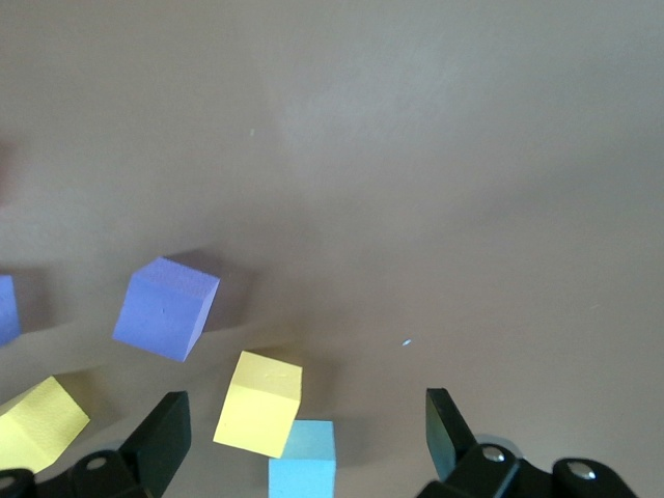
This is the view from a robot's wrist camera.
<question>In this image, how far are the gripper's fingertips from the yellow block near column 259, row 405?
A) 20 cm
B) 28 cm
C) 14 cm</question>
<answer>A</answer>
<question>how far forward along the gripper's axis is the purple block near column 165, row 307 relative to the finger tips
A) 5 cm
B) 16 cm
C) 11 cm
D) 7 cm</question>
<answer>B</answer>
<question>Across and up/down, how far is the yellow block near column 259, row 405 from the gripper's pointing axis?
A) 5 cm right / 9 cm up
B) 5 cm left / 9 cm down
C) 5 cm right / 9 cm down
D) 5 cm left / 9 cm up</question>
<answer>B</answer>
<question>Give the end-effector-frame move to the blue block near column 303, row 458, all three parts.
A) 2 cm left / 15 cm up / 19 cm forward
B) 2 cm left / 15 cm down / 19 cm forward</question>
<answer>B</answer>
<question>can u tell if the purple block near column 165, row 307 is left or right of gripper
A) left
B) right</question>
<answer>A</answer>
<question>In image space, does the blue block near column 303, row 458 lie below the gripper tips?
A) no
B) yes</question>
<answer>B</answer>
